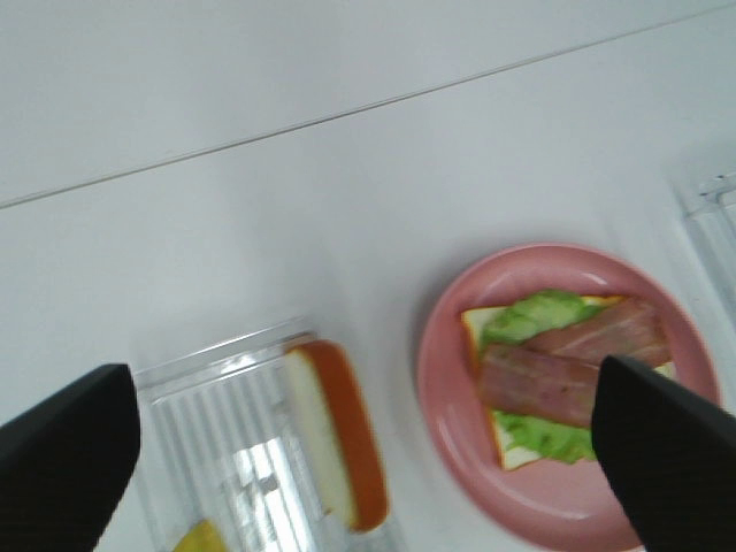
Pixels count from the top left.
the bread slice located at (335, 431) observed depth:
27 centimeters.
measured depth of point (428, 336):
39 centimeters.
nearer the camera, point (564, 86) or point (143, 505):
Point (143, 505).
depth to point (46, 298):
40 centimeters.
